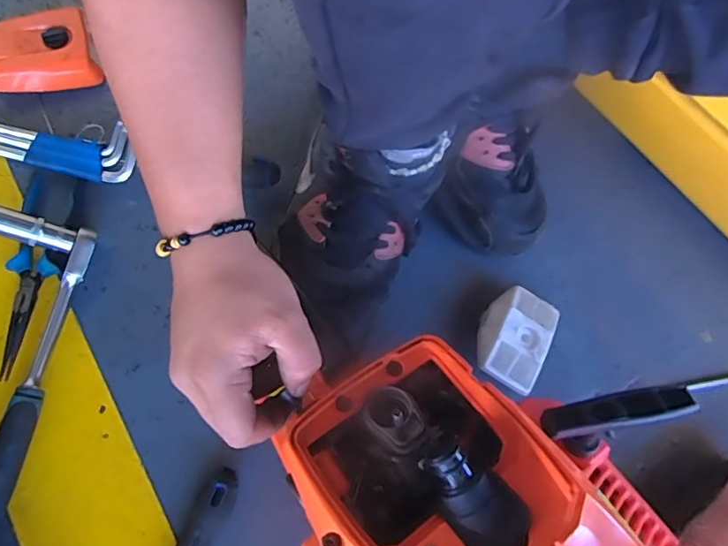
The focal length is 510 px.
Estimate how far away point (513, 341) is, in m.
0.429
